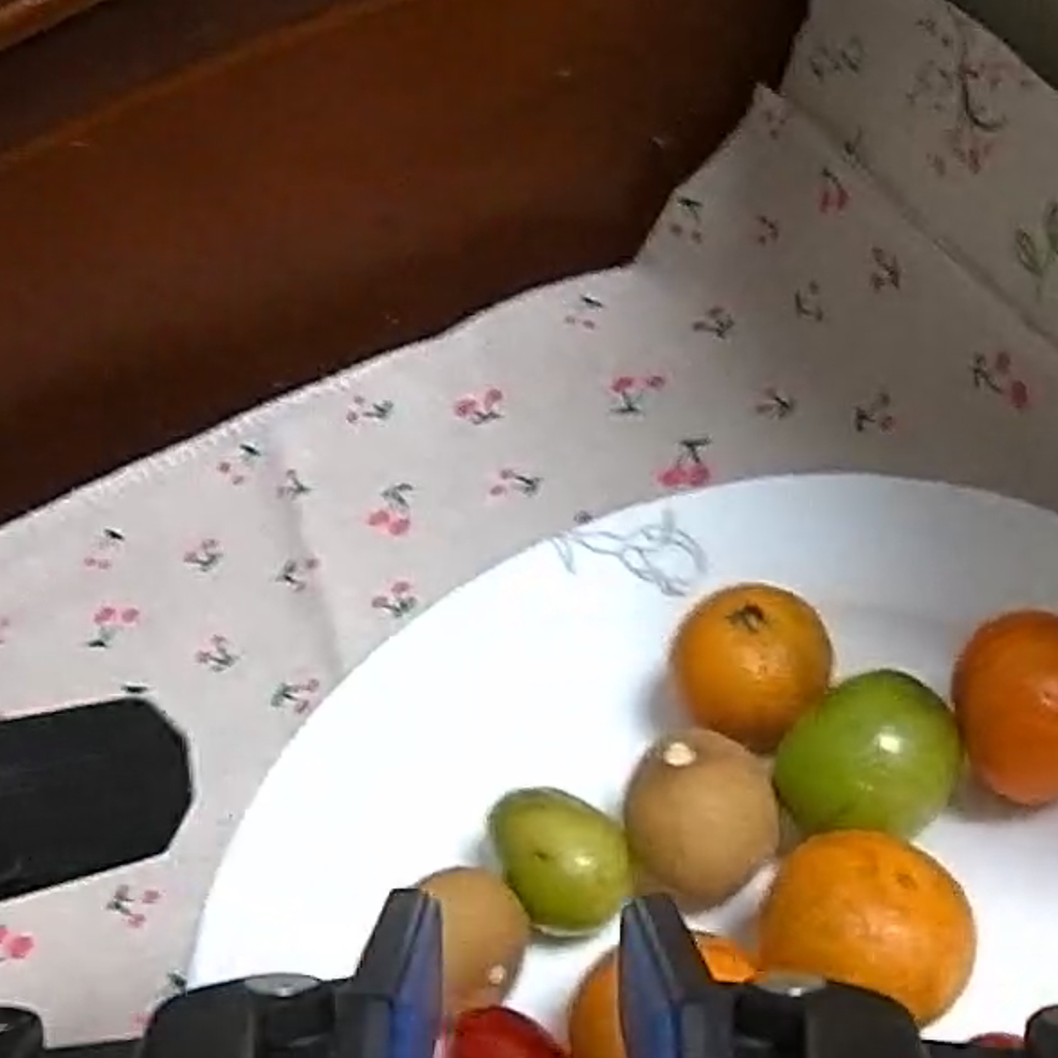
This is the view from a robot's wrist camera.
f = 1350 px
Turn the picture upside down. Is the tan kiwi at column 698, row 808 now to the left or right of the green fruit at column 878, row 750? right
To grab the green fruit at column 878, row 750 from the side while staying clear of the tan kiwi at column 698, row 808, approach from its right or left side, camera's view? right
